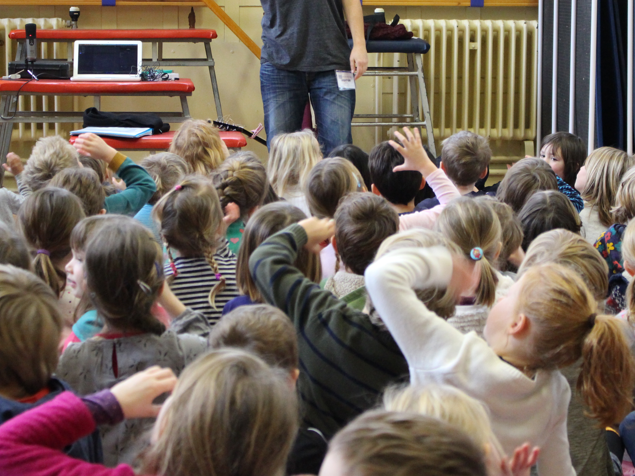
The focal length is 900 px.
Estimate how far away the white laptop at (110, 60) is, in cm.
460.2
